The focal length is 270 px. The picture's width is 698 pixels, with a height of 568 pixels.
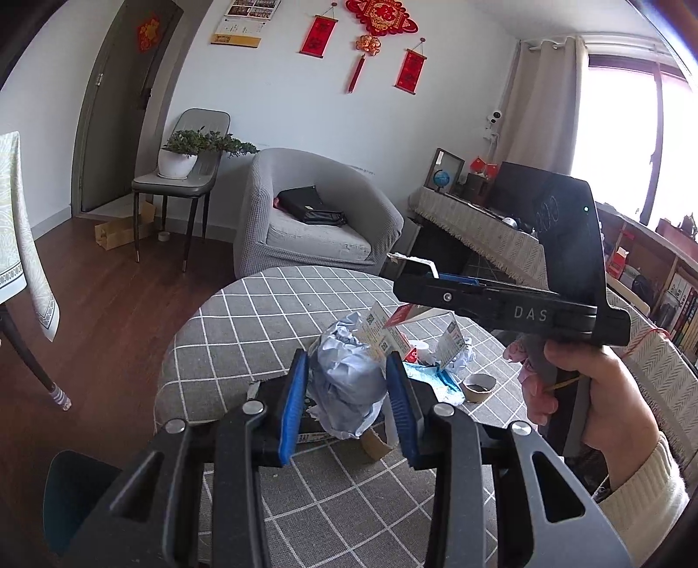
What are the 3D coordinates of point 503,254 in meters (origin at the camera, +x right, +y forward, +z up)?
(0.653, 0.974, 0.146)

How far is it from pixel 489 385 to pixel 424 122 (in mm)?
1723

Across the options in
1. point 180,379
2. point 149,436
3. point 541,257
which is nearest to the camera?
point 180,379

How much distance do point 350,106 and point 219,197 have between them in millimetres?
971

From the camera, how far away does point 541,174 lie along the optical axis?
1.14 m

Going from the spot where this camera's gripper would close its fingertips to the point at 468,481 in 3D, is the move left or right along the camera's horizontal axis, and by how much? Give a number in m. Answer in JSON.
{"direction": "right", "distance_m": 0.029}

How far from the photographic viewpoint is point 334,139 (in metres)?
1.44

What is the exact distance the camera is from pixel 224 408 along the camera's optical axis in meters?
0.18

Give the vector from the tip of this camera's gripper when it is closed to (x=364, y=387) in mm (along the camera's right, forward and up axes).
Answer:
(8, -16, -9)

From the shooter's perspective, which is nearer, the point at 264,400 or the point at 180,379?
the point at 264,400

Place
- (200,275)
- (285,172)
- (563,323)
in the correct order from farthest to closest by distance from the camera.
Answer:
(285,172), (200,275), (563,323)

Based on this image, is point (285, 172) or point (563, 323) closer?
point (563, 323)

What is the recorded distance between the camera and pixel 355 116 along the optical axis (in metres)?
1.39

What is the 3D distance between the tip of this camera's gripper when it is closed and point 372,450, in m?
0.10

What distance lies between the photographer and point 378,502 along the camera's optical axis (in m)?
0.14

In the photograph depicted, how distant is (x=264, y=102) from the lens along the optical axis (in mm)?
1237

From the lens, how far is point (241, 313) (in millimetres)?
282

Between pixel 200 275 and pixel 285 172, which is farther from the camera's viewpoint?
pixel 285 172

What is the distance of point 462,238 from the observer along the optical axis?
4.049 ft

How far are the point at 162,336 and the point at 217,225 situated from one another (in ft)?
3.12

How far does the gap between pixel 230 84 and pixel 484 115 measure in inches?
68.20

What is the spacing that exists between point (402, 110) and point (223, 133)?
1.10m

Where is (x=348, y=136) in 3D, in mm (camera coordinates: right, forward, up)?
(12, 1446, 931)

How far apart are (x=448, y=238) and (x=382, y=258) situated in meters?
0.62

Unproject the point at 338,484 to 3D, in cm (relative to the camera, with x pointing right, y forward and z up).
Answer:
(-0.6, 15.2, -13.6)

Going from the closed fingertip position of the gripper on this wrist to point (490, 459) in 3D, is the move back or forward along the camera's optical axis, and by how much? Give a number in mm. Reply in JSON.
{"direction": "back", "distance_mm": 71}

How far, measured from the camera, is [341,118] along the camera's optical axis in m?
1.38
